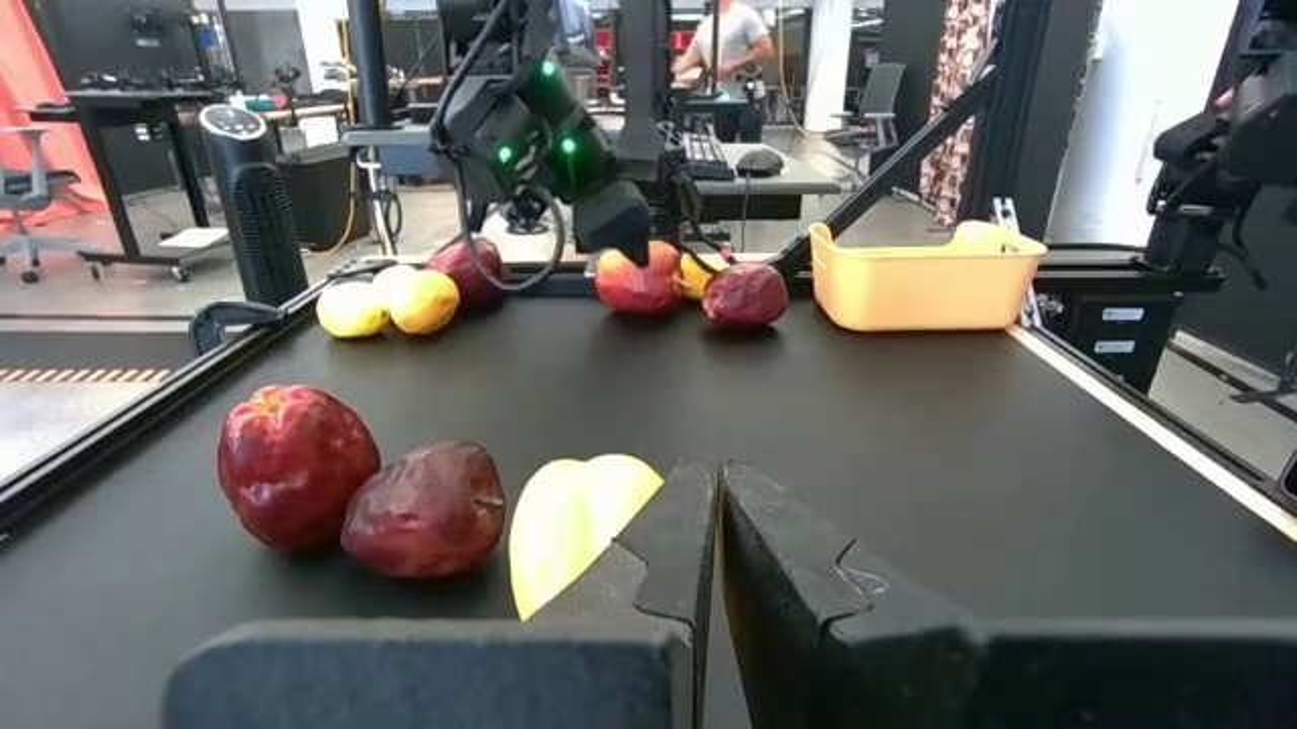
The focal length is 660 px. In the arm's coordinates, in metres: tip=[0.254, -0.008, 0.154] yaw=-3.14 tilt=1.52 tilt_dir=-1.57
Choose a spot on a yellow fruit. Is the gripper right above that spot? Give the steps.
Yellow fruit: at (582, 497)
Going straight down, the gripper lands: below the picture
Offset right in the picture: about -0.041 m
Offset up in the picture: about 0.138 m
Picture right, in the arm's axes = (cos(yaw), sin(yaw)) = (cos(-3.14), sin(-3.14)) = (-1.000, -0.002)
Picture up, in the arm's axes = (-sin(yaw), cos(yaw)) = (0.002, -1.000)
Move = offset right * picture right + offset up * picture up = -0.041 * (-1.000, -0.002) + 0.138 * (0.002, -1.000) = (0.041, -0.138) m
Target = tip + move = (0.254, -0.008) + (0.041, -0.138) = (0.295, -0.146) m
Distance to move = sqrt(0.041^2 + (-0.138)^2) = 0.144 m
Lined up (within 0.02 m)? 0.144 >= 0.02, so no
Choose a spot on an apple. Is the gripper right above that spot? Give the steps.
Apple: at (294, 452)
Going straight down, the gripper lands: below the picture
Offset right in the picture: about -0.188 m
Offset up in the picture: about 0.185 m
Picture right, in the arm's axes = (cos(yaw), sin(yaw)) = (cos(-3.14), sin(-3.14)) = (-1.000, -0.002)
Picture up, in the arm's axes = (-sin(yaw), cos(yaw)) = (0.002, -1.000)
Move = offset right * picture right + offset up * picture up = -0.188 * (-1.000, -0.002) + 0.185 * (0.002, -1.000) = (0.188, -0.185) m
Target = tip + move = (0.254, -0.008) + (0.188, -0.185) = (0.442, -0.193) m
Distance to move = sqrt(0.188^2 + (-0.185)^2) = 0.264 m
Lined up (within 0.02 m)? 0.264 >= 0.02, so no
